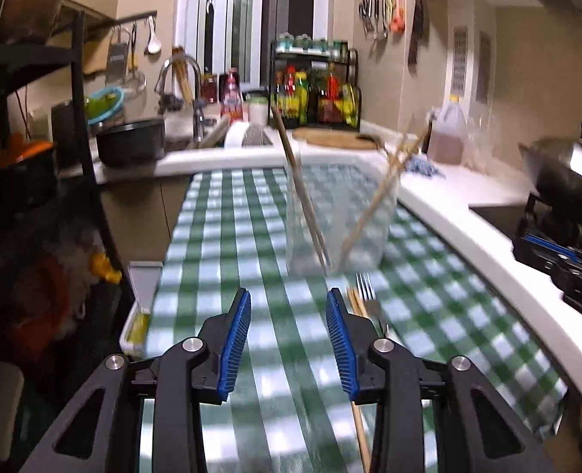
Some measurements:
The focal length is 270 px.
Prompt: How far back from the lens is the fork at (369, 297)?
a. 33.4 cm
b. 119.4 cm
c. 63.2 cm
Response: a. 33.4 cm

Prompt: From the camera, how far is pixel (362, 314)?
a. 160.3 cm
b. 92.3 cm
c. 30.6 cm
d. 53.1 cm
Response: c. 30.6 cm

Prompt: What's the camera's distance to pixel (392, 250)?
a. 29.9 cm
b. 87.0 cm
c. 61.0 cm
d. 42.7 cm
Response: d. 42.7 cm

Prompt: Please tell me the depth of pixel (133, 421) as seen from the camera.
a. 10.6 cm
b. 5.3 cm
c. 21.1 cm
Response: b. 5.3 cm

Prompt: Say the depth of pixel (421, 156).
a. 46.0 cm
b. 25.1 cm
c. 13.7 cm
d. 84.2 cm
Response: d. 84.2 cm

